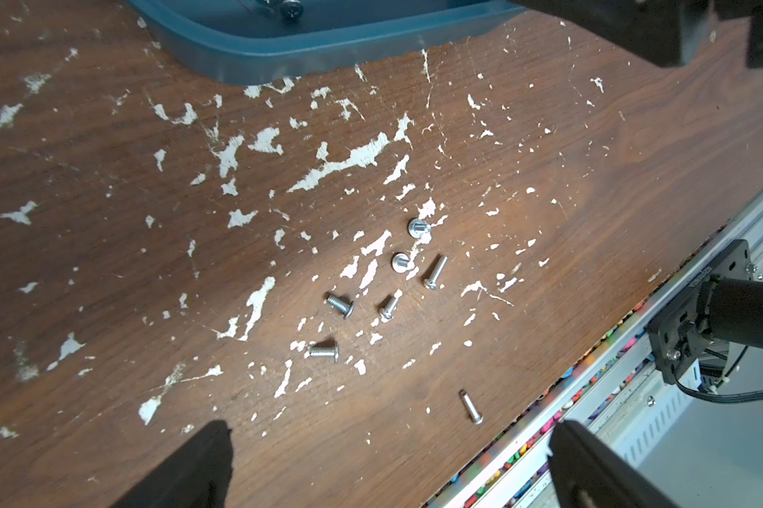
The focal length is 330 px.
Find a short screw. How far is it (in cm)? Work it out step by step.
Location: (467, 400)
Edges: (459, 391), (480, 423)
Apparent span = sqrt((480 - 459)^2 + (423 - 391)^2) = 38 px
Real span ≈ 2.6 cm
Depth = focal length * real span / apparent span = 330 * 2.6 / 38 = 22.6 cm
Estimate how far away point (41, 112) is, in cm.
14.0
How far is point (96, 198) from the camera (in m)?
0.149
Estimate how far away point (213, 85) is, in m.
0.166
